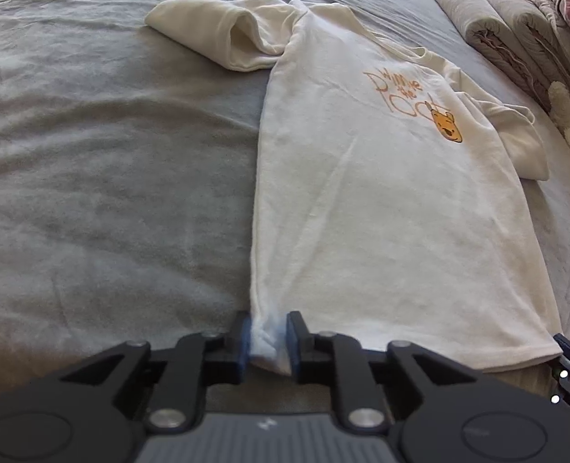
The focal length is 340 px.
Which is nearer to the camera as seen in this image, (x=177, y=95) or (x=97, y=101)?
(x=97, y=101)

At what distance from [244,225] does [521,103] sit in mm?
803

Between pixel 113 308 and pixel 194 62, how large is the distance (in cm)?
21.1

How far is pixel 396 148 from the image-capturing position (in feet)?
0.921

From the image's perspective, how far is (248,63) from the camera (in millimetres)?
270

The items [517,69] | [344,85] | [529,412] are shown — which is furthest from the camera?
[517,69]

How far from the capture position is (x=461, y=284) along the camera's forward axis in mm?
227

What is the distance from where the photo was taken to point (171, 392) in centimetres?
6.6

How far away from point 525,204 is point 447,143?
111mm

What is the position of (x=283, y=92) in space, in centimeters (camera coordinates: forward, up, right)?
(25.6, 11.1, 0.0)

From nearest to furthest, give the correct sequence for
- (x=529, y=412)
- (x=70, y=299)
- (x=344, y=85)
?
(x=529, y=412), (x=70, y=299), (x=344, y=85)

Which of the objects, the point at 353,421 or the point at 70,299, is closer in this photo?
the point at 353,421

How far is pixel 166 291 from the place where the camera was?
15.4 centimetres

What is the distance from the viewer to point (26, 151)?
15.7 centimetres

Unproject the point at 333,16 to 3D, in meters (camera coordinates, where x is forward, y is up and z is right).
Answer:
(0.392, 0.292, 0.069)

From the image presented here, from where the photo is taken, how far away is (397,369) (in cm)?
8.3

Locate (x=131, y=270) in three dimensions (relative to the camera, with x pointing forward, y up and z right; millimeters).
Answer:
(153, -19, -74)

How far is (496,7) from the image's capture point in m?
0.720

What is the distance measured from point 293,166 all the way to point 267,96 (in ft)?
0.232

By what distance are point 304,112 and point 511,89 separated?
75.0cm

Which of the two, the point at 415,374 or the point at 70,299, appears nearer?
the point at 415,374

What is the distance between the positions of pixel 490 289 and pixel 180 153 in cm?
25.2

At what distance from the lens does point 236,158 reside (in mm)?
214
